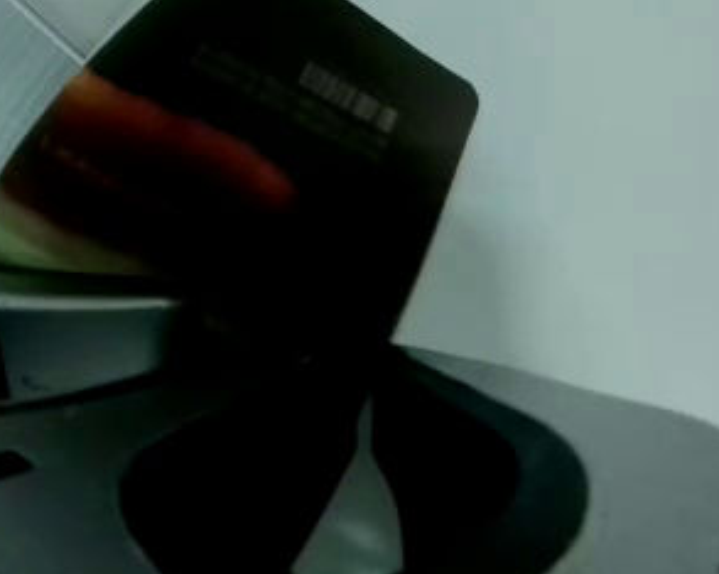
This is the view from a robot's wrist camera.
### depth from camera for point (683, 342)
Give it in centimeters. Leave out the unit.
9.1

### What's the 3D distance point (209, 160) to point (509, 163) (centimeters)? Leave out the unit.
10.7

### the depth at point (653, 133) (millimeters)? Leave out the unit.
102

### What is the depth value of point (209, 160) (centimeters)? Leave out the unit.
11.3

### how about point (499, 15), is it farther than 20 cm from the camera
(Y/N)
N

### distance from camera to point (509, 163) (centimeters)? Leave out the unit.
12.4

